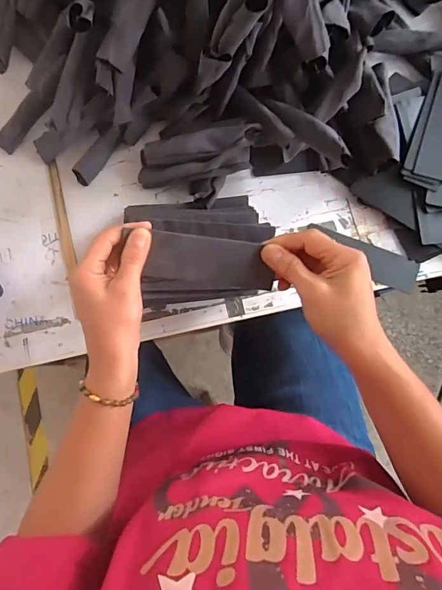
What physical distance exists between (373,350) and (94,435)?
0.811 ft

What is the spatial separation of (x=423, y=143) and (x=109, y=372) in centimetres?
48.6

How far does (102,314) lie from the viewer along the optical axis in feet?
1.11

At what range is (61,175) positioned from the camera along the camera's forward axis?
51.9 cm

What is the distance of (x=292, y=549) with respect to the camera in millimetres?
266

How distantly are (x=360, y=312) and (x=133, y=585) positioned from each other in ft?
0.84

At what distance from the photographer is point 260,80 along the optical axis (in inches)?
19.99

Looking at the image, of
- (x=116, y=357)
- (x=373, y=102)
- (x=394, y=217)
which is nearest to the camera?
(x=116, y=357)

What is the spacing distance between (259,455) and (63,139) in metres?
0.43

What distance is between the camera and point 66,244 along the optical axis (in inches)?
19.97

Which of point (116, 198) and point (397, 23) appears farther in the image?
point (397, 23)

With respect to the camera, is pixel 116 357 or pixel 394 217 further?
pixel 394 217

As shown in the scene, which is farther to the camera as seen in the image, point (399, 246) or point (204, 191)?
point (399, 246)

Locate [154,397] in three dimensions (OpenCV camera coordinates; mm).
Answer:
(-110, 153, 627)

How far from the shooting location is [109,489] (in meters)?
0.38

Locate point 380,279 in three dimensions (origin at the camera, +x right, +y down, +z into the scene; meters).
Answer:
(0.205, -0.027, 0.576)

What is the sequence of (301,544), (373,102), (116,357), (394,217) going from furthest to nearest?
(394,217) → (373,102) → (116,357) → (301,544)

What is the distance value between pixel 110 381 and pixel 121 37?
374mm

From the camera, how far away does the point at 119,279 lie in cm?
34.1

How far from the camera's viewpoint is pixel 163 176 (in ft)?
1.67

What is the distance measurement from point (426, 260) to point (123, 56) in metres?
0.46

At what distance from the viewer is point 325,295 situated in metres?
0.36

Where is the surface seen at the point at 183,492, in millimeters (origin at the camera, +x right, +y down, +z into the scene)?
(-34, 151, 325)
